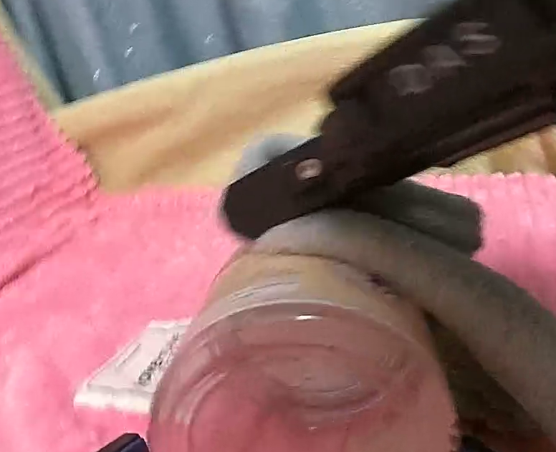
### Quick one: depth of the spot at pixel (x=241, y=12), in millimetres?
743 mm.

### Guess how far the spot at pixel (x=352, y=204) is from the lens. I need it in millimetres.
Around 152 mm.

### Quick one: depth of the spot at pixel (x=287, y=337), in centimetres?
Close to 11.2 cm.

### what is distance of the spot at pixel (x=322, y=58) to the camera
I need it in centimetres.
51.1 cm.

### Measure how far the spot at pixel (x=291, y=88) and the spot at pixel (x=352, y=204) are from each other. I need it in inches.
Roughly 15.9 in in a straight line.

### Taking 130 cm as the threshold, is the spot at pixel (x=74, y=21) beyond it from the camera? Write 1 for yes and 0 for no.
0

